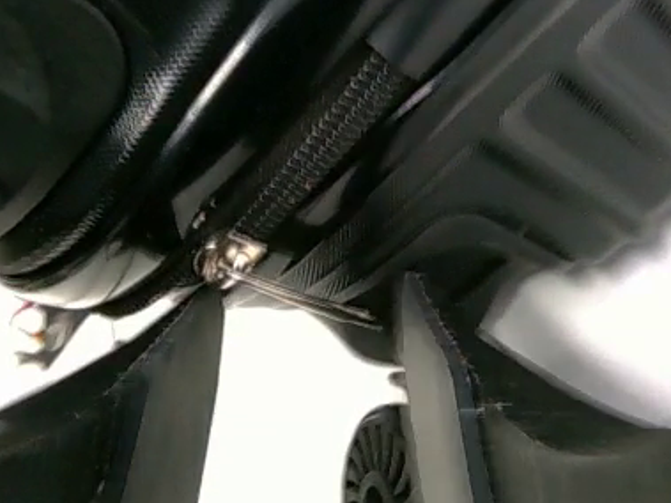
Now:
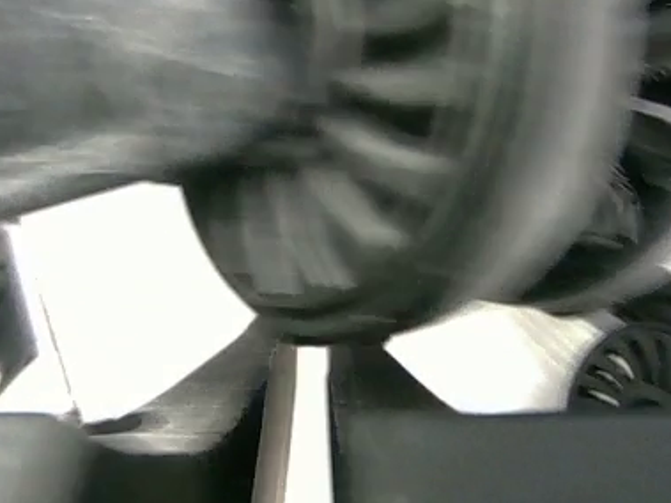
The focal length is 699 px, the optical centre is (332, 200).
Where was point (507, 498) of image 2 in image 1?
on the gripper
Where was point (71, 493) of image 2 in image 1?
on the gripper
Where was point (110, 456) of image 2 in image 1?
on the gripper
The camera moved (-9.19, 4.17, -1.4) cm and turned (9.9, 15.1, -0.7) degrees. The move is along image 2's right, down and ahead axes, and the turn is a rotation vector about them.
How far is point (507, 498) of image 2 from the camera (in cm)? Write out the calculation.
Match in image 1: it moves with the camera, so can't triangulate
Depth by eye: about 3.0 cm
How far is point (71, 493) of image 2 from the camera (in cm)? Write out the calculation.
Match in image 1: it moves with the camera, so can't triangulate
Depth by eye: about 3.0 cm
